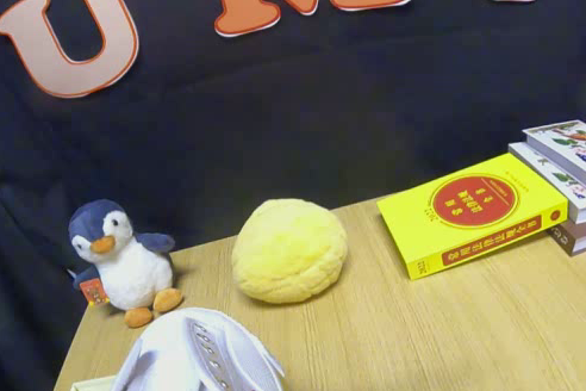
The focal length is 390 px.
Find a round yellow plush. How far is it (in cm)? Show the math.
Position in the image: (293, 240)
Opposite edges: (234, 251), (346, 251)
Span in pixels = 346 - 234 = 112 px
Actual span ≈ 15.0 cm
Distance = focal length * actual span / span in pixels = 390 * 15.0 / 112 = 52.2 cm
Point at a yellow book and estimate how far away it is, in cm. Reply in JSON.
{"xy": [484, 208], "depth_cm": 50.0}
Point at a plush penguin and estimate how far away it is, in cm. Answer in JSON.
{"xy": [124, 255], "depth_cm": 56.9}
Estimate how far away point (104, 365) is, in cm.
55.4
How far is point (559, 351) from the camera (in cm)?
33.8
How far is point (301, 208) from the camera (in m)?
0.551
